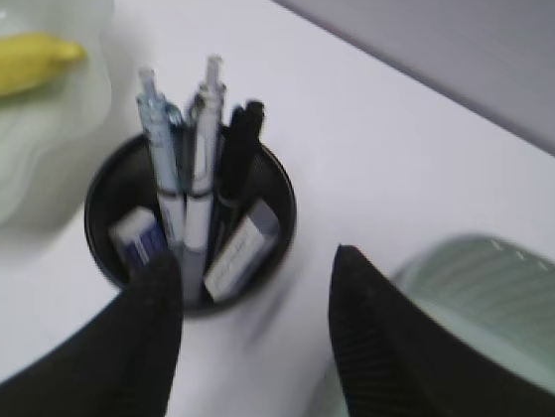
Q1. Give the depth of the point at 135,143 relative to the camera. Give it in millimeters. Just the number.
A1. 189

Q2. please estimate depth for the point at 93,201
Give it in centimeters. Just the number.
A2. 18.4

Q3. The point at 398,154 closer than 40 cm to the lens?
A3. yep

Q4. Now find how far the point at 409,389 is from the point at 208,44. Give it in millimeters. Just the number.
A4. 292

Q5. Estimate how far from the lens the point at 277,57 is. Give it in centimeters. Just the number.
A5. 32.4

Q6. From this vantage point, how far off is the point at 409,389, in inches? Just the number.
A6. 2.8

